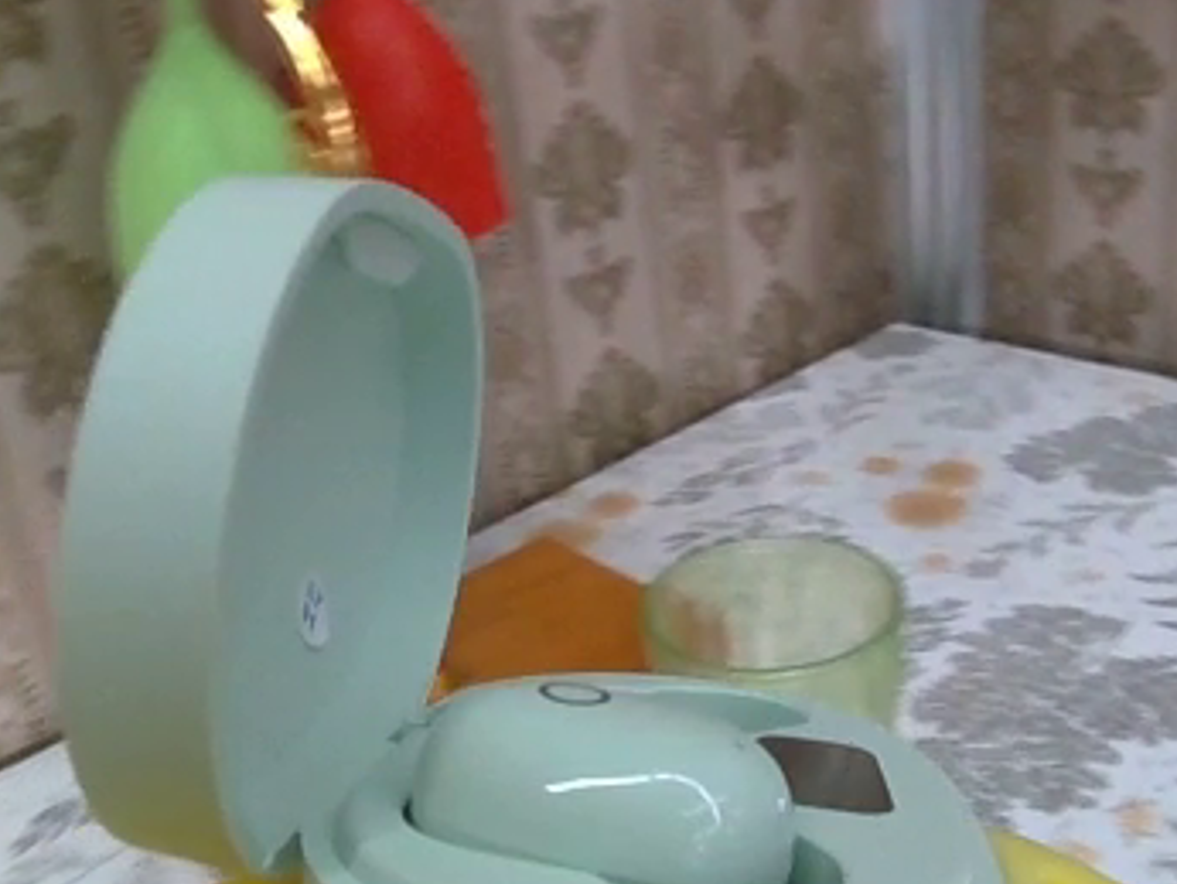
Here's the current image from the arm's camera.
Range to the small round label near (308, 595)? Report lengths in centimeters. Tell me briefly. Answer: It's 8.3 centimetres away.
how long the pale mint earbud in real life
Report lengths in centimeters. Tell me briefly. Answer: Maybe 2.0 centimetres.
